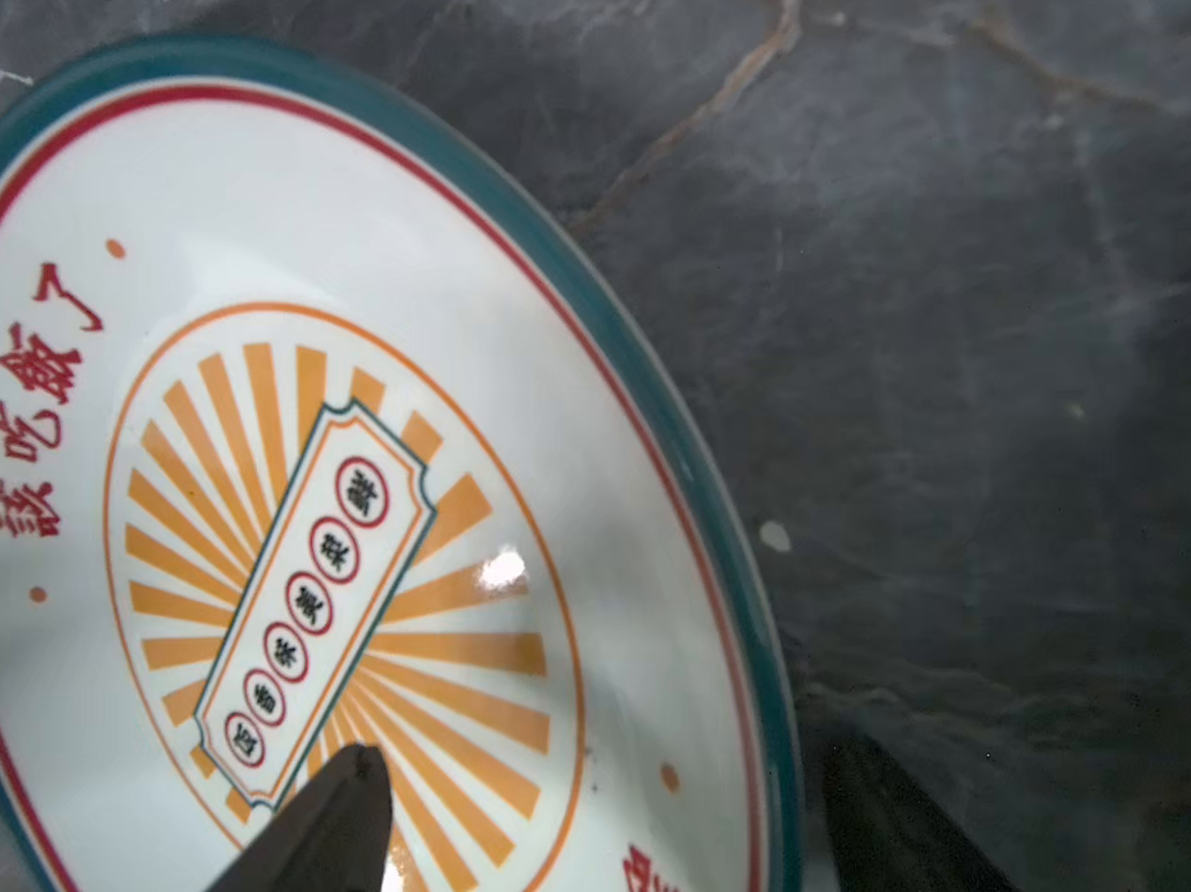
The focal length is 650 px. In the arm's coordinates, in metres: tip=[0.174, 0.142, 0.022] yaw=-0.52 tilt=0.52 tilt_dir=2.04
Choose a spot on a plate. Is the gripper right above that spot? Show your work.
Plate: pixel (315, 486)
Going straight down, the gripper lands at: (613, 749)
Error right in the image ~ -0.061 m
Error up in the image ~ 0.031 m
Image right, in the arm's axes = (cos(yaw), sin(yaw)) = (cos(-0.52), sin(-0.52)) = (0.868, -0.497)
Image up, in the arm's axes = (-sin(yaw), cos(yaw)) = (0.497, 0.868)
Move = error right * image right + error up * image up = -0.061 * (0.868, -0.497) + 0.031 * (0.497, 0.868) = (-0.038, 0.057) m
Goal = tip + move = (0.174, 0.142) + (-0.038, 0.057) = (0.136, 0.199) m
Distance to move = sqrt((-0.038)**2 + 0.057**2) = 0.069 m
Lined up (within 0.02 m)? 0.069 >= 0.02, so no
